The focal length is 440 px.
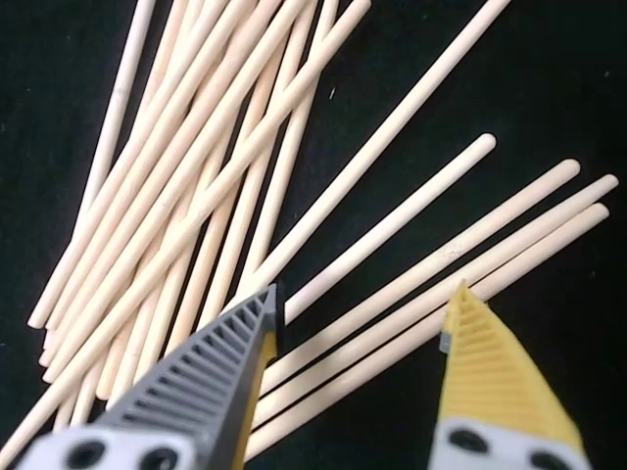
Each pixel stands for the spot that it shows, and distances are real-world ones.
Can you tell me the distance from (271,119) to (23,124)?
0.10 metres

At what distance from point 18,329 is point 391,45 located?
16.5 cm

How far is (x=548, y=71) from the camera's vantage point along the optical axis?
0.15 metres

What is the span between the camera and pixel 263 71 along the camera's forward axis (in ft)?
0.51

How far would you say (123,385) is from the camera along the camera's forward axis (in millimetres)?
147

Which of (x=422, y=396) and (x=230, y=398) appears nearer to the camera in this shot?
(x=230, y=398)

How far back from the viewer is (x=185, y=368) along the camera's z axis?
9.3 centimetres

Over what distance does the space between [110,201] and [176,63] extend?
0.05 m

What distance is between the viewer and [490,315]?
0.11m

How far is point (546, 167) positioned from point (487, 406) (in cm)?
8.8

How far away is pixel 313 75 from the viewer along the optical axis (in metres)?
0.15

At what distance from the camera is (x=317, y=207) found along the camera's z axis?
144 mm

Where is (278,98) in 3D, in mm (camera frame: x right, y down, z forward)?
(-8, -44, 150)

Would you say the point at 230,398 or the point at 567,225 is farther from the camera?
the point at 567,225

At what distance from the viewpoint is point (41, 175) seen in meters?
0.17

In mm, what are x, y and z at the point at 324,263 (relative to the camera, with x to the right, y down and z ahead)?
(7, 11, 145)

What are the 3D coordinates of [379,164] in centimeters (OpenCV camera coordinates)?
(2.6, -2.2, 14.8)

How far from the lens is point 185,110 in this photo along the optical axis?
15.8 centimetres

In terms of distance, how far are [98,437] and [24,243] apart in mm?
117

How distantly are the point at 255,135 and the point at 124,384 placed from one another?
93 mm
